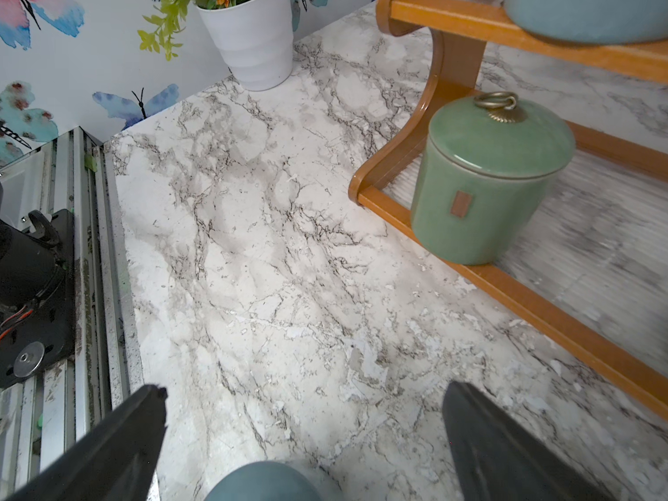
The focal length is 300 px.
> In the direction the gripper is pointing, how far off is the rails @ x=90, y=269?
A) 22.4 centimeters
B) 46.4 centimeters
A
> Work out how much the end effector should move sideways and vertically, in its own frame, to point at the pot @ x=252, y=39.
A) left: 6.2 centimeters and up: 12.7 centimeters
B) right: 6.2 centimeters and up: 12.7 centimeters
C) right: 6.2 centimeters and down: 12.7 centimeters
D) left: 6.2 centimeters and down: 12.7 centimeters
A
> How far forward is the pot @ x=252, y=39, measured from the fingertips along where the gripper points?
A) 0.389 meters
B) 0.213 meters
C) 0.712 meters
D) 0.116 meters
A
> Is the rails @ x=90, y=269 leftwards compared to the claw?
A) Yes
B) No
A
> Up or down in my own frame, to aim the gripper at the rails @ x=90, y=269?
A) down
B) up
A
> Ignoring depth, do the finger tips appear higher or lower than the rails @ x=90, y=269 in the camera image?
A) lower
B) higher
A
